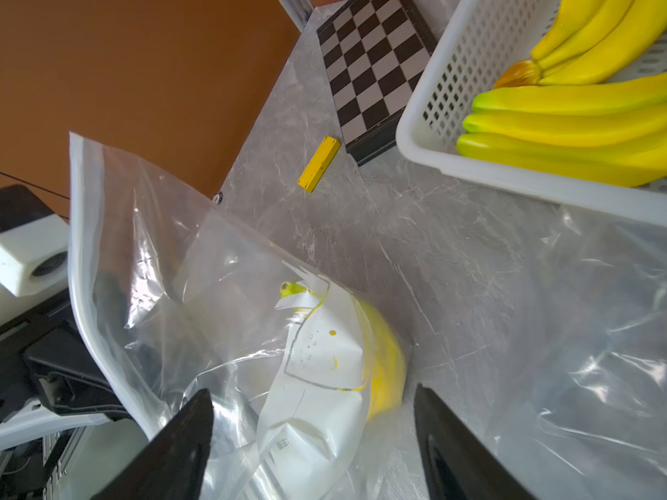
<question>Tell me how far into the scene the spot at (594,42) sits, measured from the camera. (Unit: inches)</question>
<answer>approx. 10.7 in</answer>
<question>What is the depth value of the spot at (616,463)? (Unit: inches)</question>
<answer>approx. 8.8 in</answer>
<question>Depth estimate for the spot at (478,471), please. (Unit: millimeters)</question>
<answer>approx. 65 mm</answer>
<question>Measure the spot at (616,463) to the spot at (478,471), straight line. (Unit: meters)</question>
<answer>approx. 0.257 m</answer>
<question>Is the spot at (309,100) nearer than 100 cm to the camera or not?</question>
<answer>yes</answer>
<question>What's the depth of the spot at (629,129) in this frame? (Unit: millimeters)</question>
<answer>approx. 240 mm</answer>
